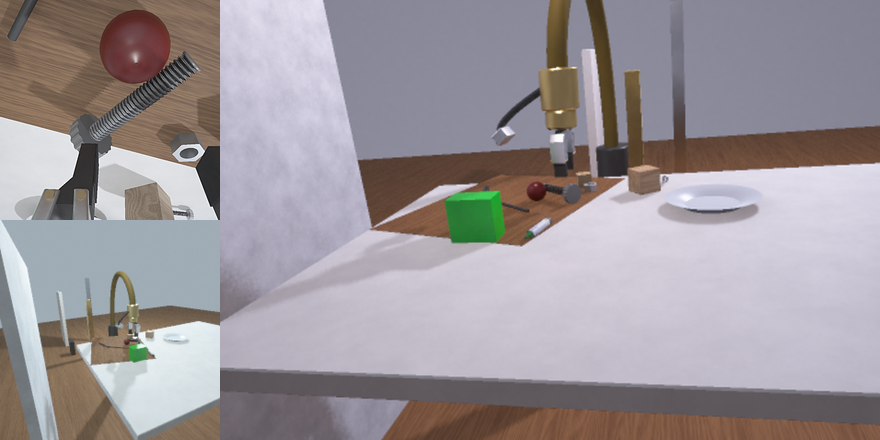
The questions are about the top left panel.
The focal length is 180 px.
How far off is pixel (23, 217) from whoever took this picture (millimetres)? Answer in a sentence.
Pixel (23, 217) is at a depth of 341 mm.
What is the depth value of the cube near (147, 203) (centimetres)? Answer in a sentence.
In this image, the depth of the cube near (147, 203) is roughly 22.4 cm.
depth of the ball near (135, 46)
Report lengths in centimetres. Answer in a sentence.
The ball near (135, 46) appears at a camera distance of 8.8 cm.
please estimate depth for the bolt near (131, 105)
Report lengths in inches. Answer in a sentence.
From the lens, the bolt near (131, 105) is about 5.0 in away.
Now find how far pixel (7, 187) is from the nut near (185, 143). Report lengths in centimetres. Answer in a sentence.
In the real scene, the nut near (185, 143) and pixel (7, 187) are separated by 25.5 cm, point to point.
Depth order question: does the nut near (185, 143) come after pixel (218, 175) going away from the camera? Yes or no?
Yes.
